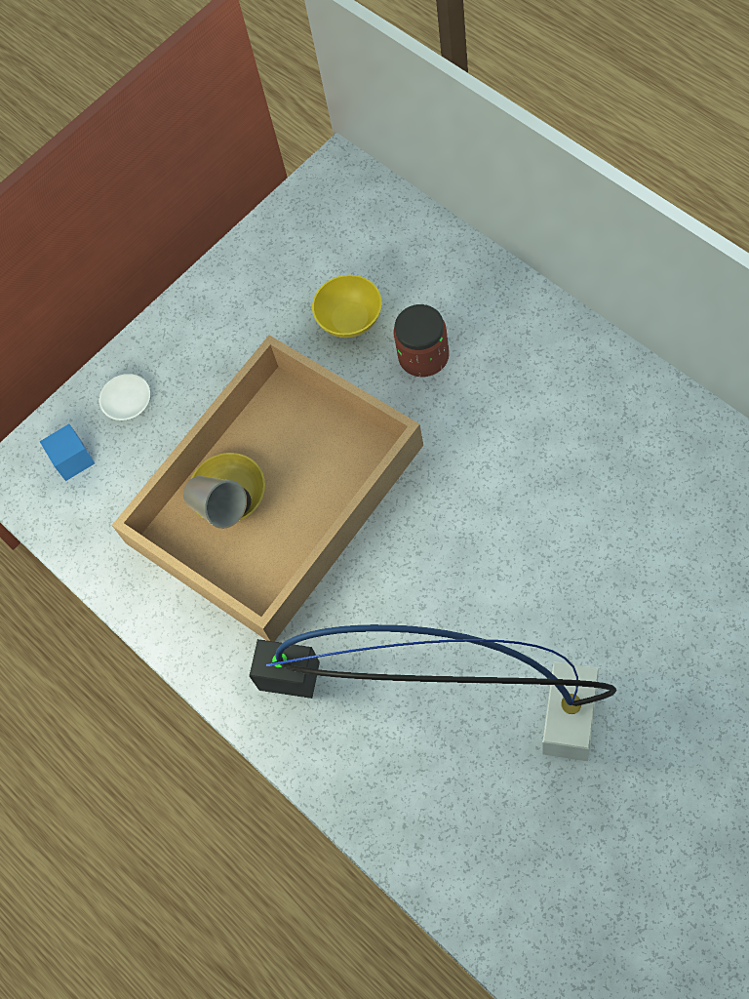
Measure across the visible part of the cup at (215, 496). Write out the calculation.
True span ~ 9.6 cm
Endpoints: (192, 478), (241, 516)
Span in the image = sqrt((241 - 192)**2 + (516 - 478)**2) = 62 px
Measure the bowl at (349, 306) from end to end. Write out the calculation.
True span ~ 11.4 cm
Endpoints: (312, 306), (380, 306)
Span in the image = 380 - 312 = 68 px
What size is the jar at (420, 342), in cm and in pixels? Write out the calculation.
True span ~ 11.8 cm
Endpoints: (416, 304), (425, 376)
Span in the image = sqrt((425 - 416)**2 + (376 - 304)**2) = 73 px
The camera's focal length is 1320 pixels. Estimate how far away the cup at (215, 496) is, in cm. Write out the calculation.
Depth = focal length * true span / span in the image = 1320 * 9.6 / 62 = 204.4 cm
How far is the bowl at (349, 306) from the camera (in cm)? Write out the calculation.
Depth = focal length * true span / span in the image = 1320 * 11.4 / 68 = 221.3 cm
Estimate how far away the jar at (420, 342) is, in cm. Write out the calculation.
Depth = focal length * true span / span in the image = 1320 * 11.8 / 73 = 213.4 cm
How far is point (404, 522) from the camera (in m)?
2.053
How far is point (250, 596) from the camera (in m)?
2.029
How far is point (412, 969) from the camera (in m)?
2.421
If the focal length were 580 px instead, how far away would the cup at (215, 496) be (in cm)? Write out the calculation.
Depth = focal length * true span / span in the image = 580 * 9.6 / 62 = 89.8 cm
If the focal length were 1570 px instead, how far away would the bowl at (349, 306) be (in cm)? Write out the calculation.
Depth = focal length * true span / span in the image = 1570 * 11.4 / 68 = 263.2 cm
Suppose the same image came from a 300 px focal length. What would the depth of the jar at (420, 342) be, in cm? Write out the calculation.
Depth = focal length * true span / span in the image = 300 * 11.8 / 73 = 48.5 cm
